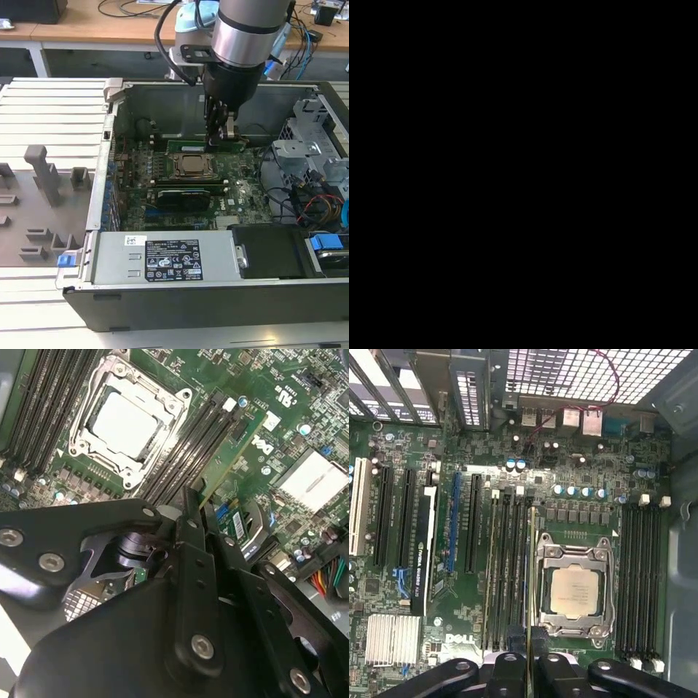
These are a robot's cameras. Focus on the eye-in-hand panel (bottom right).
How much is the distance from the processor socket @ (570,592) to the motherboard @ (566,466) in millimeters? About 117 mm
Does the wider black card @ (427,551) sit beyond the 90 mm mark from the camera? Yes
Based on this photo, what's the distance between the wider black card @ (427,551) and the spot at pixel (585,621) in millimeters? About 156 mm
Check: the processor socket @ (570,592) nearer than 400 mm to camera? Yes
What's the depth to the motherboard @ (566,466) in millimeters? About 278 mm
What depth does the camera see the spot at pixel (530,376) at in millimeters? About 212 mm
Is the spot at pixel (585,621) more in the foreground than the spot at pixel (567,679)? No
